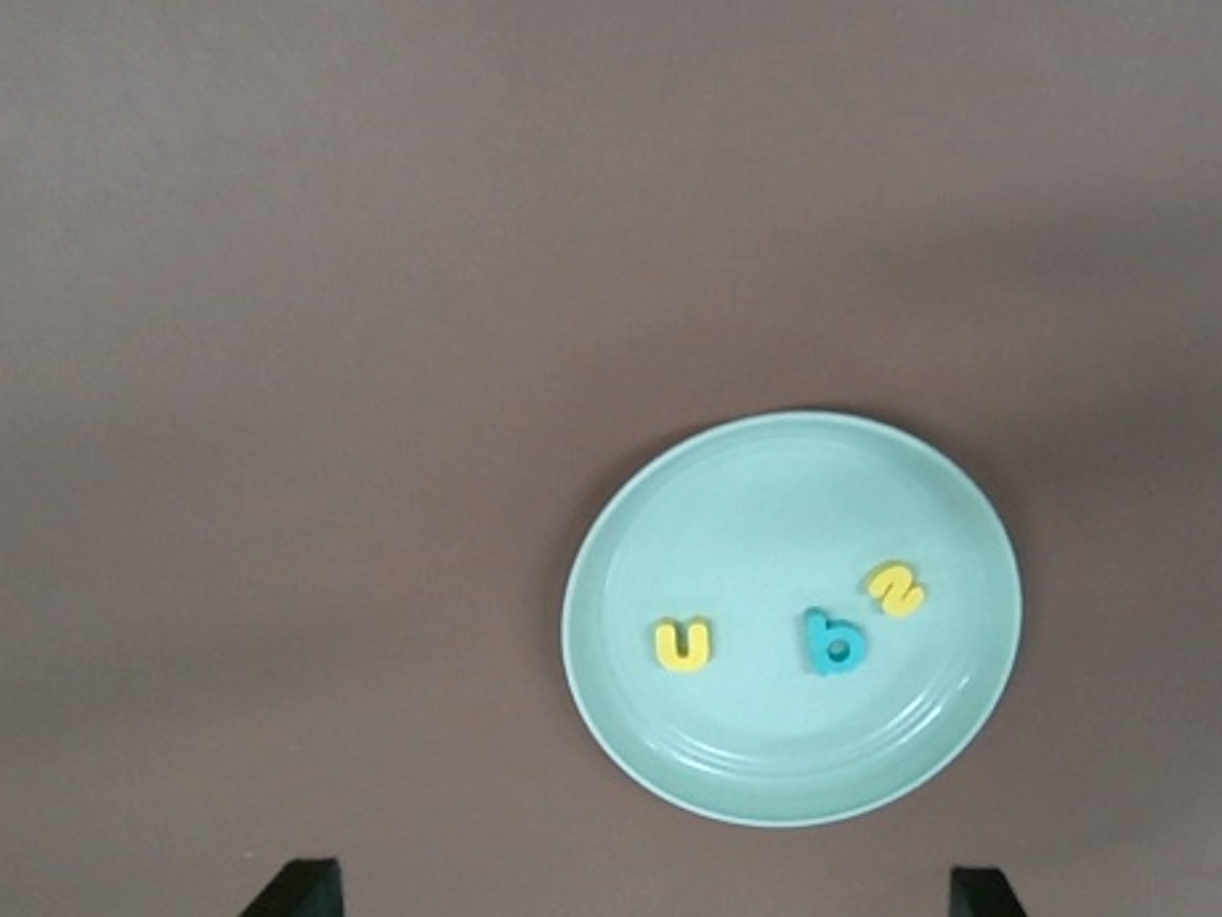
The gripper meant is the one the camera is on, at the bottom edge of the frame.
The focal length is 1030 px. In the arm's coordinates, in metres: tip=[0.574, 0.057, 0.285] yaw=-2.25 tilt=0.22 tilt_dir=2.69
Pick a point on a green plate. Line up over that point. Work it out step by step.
Green plate: pixel (827, 703)
Going straight down, the gripper lands at: (656, 439)
Error right in the picture ≈ 0.075 m
Error up in the picture ≈ -0.128 m
Picture right, in the arm's axes = (cos(yaw), sin(yaw)) = (cos(-2.25), sin(-2.25)) = (-0.628, -0.778)
Picture up, in the arm's axes = (-sin(yaw), cos(yaw)) = (0.778, -0.628)
Move = error right * picture right + error up * picture up = 0.075 * (-0.628, -0.778) + (-0.128) * (0.778, -0.628) = (-0.147, 0.022) m
Goal = tip + move = (0.574, 0.057) + (-0.147, 0.022) = (0.427, 0.079) m
Distance to move = sqrt((-0.147)^2 + 0.022^2) = 0.149 m
Lined up before moving (within 0.02 m)? 0.149 >= 0.02, so no
